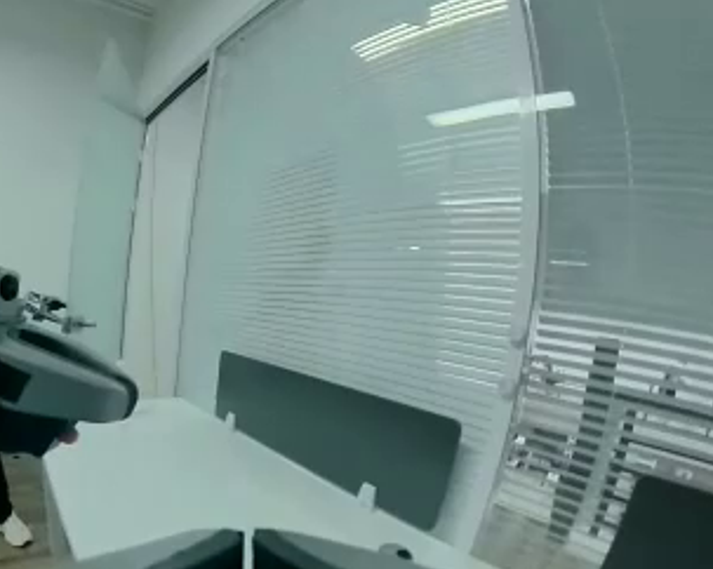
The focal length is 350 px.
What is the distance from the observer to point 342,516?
648mm

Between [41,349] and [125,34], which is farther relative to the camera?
[125,34]

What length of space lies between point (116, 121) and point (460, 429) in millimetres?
2903

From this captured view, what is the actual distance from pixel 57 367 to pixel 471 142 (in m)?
0.831

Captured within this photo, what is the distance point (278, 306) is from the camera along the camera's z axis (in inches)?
40.74

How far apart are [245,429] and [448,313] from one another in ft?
2.214

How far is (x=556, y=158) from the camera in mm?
676

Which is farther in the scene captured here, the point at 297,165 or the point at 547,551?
the point at 297,165

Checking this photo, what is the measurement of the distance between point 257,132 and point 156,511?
1241mm

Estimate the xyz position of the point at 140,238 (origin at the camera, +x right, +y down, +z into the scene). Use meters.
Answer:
(-1.316, -0.334, 1.956)

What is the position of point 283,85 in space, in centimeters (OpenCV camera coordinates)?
(-22.3, -71.2, 120.6)

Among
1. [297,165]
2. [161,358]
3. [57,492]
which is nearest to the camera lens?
[57,492]

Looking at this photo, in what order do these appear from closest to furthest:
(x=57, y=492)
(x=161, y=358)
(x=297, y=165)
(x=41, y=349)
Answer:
(x=41, y=349)
(x=57, y=492)
(x=297, y=165)
(x=161, y=358)

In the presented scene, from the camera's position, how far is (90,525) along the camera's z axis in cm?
39.7

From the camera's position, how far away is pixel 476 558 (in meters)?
0.573

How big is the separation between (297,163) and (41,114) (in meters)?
2.176

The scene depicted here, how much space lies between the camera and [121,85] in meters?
2.238

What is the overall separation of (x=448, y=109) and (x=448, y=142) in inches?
3.38

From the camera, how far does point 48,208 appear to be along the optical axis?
5.861 ft

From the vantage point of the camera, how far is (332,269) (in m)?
0.940

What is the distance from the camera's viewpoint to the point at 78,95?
197.6 cm

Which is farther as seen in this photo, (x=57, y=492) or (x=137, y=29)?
(x=137, y=29)

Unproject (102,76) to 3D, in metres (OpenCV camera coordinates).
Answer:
(-1.767, -1.692, 2.118)
